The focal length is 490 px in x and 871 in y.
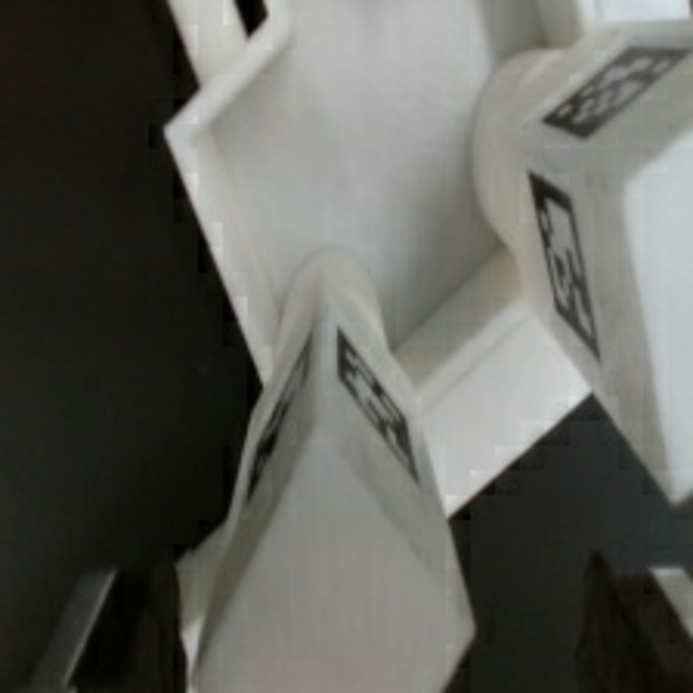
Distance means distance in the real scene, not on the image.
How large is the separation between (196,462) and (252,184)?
58 millimetres

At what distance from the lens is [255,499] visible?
0.284 ft

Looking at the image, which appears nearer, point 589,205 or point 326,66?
point 589,205

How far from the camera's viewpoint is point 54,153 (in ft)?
0.482

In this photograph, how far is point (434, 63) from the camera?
14.5cm

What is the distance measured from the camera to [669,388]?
7.1cm

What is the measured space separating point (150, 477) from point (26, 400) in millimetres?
41

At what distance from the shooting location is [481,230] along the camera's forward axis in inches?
6.07

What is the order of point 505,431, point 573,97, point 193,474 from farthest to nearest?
1. point 193,474
2. point 505,431
3. point 573,97

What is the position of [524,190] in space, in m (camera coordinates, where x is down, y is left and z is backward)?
(-0.019, -0.039, -0.110)

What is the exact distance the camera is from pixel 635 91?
3.31 inches

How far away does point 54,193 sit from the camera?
149 mm

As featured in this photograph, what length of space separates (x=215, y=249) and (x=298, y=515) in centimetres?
6.9

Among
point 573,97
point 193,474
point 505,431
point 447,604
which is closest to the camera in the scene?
point 447,604

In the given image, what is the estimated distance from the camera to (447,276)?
0.156m

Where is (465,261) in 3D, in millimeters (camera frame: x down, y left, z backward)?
(-14, -36, -156)

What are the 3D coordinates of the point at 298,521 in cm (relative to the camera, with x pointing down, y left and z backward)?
(1.4, 0.7, -6.9)

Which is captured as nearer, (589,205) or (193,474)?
(589,205)

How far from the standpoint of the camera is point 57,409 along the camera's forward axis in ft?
0.530

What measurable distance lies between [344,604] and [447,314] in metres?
0.091

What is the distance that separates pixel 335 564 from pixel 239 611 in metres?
0.015

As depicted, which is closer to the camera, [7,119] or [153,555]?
[7,119]

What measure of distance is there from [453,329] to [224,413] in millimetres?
77
